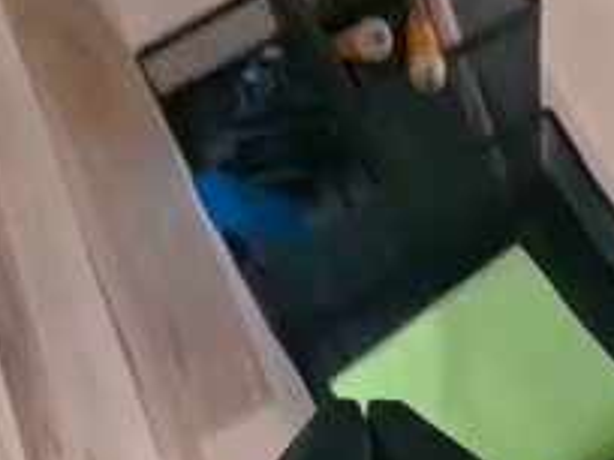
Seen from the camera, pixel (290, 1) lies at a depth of 11 inches.
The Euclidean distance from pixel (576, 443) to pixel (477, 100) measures 4 inches.
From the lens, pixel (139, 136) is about 15 inches away.
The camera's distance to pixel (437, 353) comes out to 12 inches.
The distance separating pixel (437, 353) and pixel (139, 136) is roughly 6 inches.
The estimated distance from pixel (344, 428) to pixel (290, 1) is 8 inches.
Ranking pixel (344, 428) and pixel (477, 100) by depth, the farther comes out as pixel (477, 100).
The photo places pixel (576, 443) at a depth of 11 inches.
